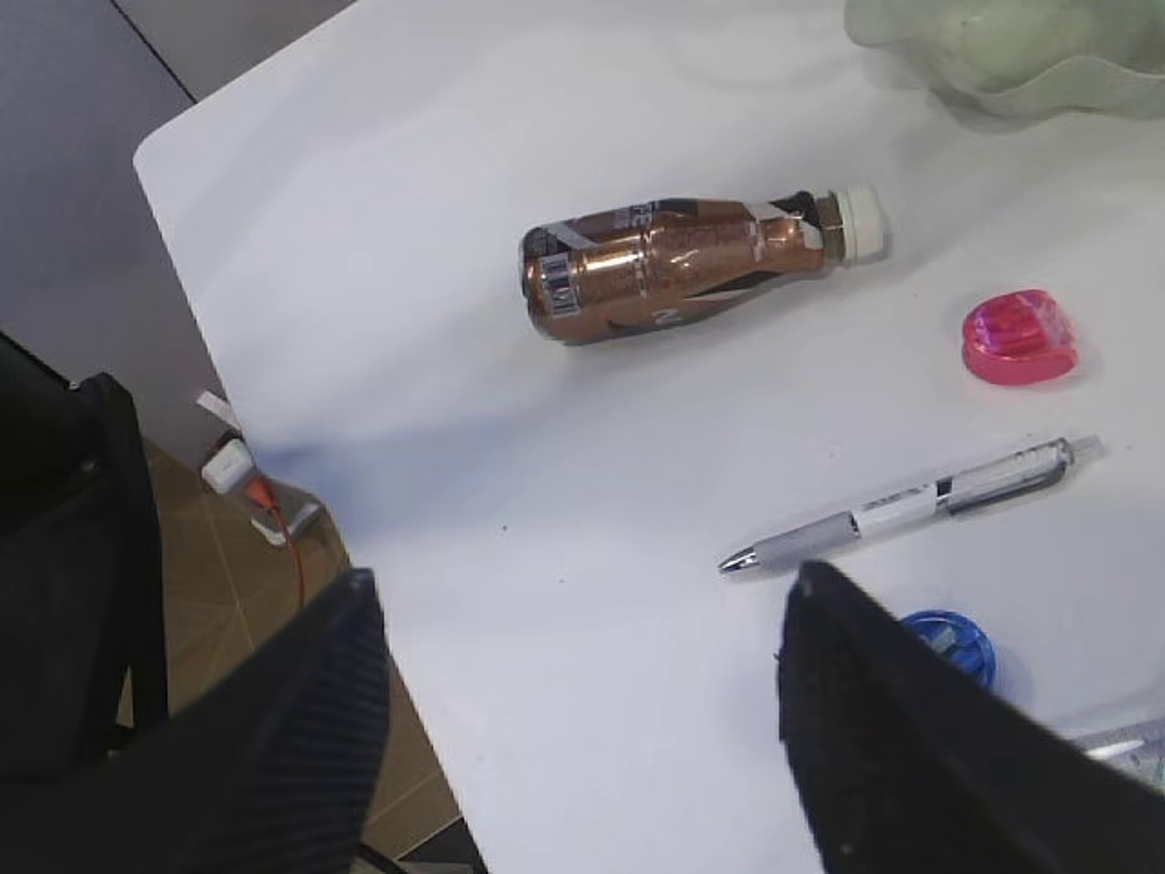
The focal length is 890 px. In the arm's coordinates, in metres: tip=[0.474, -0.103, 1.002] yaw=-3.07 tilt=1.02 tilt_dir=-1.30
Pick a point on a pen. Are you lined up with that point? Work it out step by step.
Pen: at (1042, 465)
Where the gripper would land if it went straight down: (776, 813)
Gap right in the image ≈ 0.114 m
Gap up in the image ≈ 0.113 m
Image right, in the arm's axes = (cos(yaw), sin(yaw)) = (cos(-3.07), sin(-3.07)) = (-0.997, -0.072)
Image up, in the arm's axes = (-sin(yaw), cos(yaw)) = (0.072, -0.997)
Move = gap right × image right + gap up × image up = 0.114 × (-0.997, -0.072) + 0.113 × (0.072, -0.997) = (-0.106, -0.121) m
Goal = tip + move = (0.474, -0.103) + (-0.106, -0.121) = (0.368, -0.224) m
Length of the move = √((-0.106)² + (-0.121)²) = 0.161 m
Lined up (within 0.02 m)? 0.161 ≥ 0.02, so no
